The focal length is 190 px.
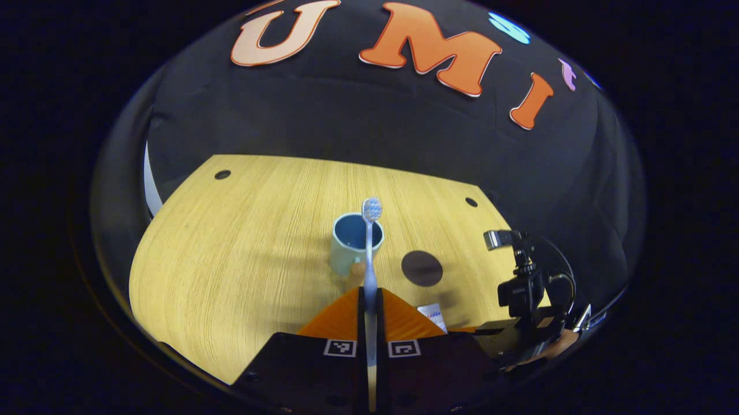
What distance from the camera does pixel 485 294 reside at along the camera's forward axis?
34.7 centimetres

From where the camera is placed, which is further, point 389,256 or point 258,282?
point 389,256

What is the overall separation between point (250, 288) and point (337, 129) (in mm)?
566

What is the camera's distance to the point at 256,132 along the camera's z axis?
0.52 metres

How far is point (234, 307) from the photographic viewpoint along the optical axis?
208mm

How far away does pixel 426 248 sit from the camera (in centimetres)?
42.8

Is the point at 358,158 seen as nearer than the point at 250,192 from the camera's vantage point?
No

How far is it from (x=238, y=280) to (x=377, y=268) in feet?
0.91

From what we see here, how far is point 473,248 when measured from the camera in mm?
471

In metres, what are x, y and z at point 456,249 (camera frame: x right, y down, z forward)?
(0.240, 0.121, 0.450)

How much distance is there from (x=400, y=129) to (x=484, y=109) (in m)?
0.35

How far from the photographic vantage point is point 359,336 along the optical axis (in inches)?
2.85

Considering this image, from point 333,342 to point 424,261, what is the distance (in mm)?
366

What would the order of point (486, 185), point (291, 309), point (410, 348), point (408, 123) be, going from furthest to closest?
point (486, 185), point (408, 123), point (291, 309), point (410, 348)

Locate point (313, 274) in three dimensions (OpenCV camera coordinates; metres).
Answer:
(-0.101, 0.133, 0.313)

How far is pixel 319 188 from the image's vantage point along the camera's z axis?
0.52 meters

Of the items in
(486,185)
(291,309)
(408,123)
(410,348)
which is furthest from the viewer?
(486,185)

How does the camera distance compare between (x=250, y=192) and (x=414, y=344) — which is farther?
(x=250, y=192)

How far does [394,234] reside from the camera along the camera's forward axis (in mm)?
444

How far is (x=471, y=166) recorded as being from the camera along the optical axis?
70.2cm

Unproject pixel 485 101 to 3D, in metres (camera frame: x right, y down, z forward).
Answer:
(0.430, -0.455, 0.458)
